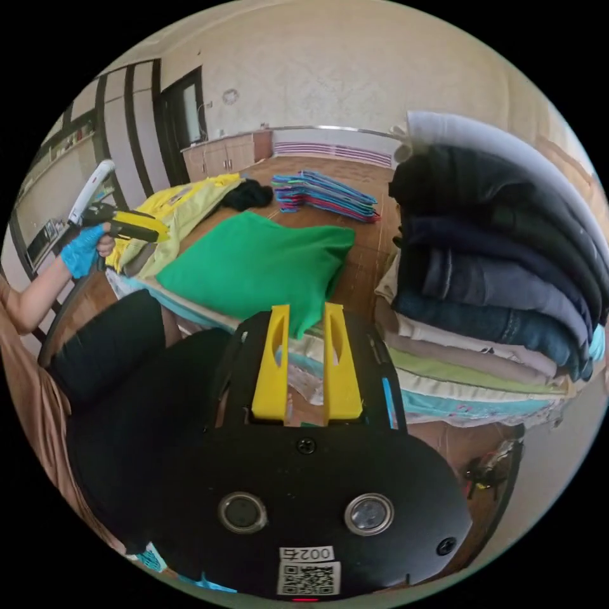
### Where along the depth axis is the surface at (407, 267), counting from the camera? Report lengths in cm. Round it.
16 cm

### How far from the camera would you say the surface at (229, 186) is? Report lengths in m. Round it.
0.69 m

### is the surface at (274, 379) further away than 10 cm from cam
no

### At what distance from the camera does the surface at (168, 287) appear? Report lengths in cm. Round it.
37 cm

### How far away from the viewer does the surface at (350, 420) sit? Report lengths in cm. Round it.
6 cm

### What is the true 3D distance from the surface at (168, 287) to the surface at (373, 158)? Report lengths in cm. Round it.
239 cm

